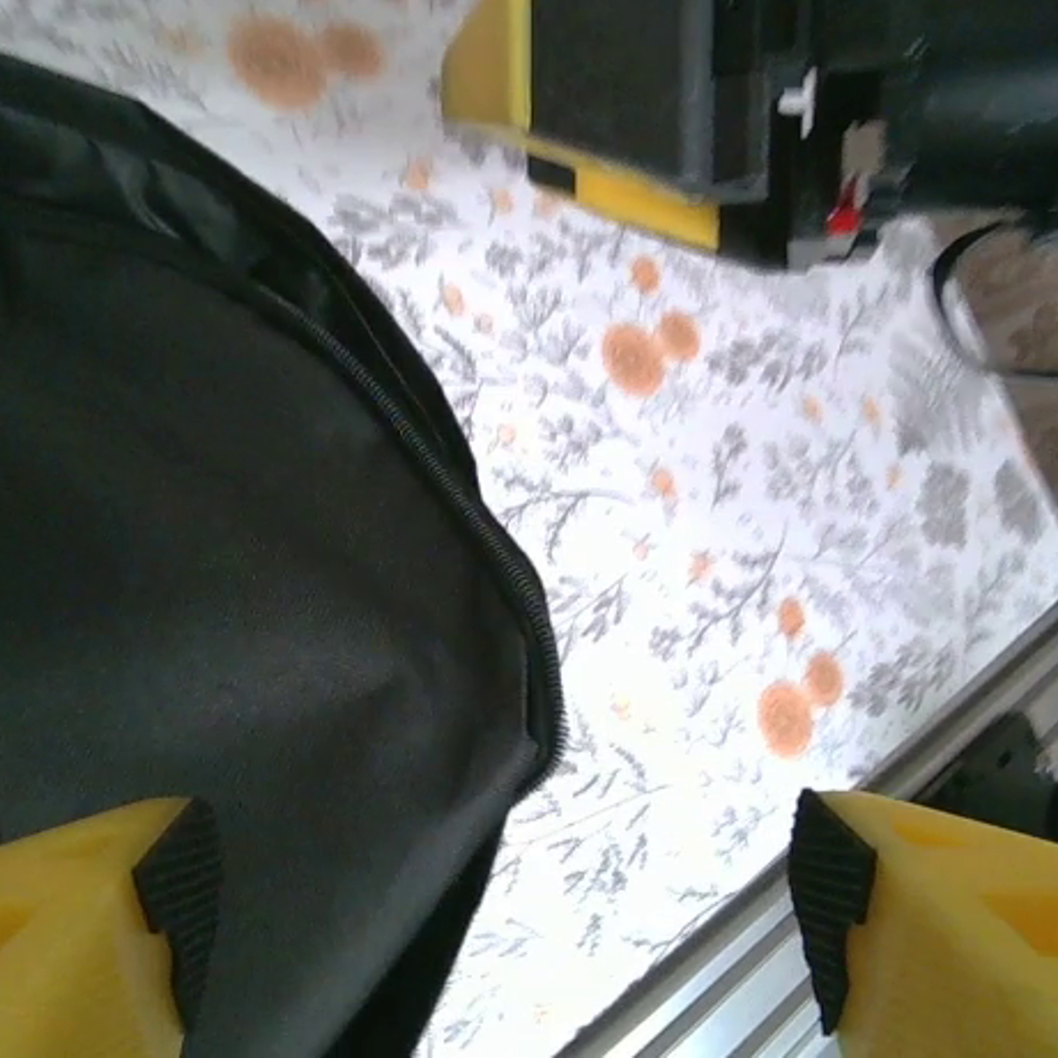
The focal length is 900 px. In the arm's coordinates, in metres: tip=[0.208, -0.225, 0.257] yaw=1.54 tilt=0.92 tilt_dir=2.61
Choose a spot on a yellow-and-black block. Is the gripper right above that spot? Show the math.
Yellow-and-black block: pixel (631, 70)
Going straight down, the gripper lands at: (109, 815)
Gap right in the image ~ 0.039 m
Gap up in the image ~ 0.133 m
Image right, in the arm's axes = (cos(yaw), sin(yaw)) = (cos(1.54), sin(1.54)) = (0.031, 1.000)
Image up, in the arm's axes = (-sin(yaw), cos(yaw)) = (-1.000, 0.031)
Move = gap right * image right + gap up * image up = 0.039 * (0.031, 1.000) + 0.133 * (-1.000, 0.031) = (-0.132, 0.043) m
Goal = tip + move = (0.208, -0.225) + (-0.132, 0.043) = (0.076, -0.182) m
Distance to move = sqrt((-0.132)**2 + 0.043**2) = 0.139 m
Lined up (within 0.02 m)? 0.139 >= 0.02, so no
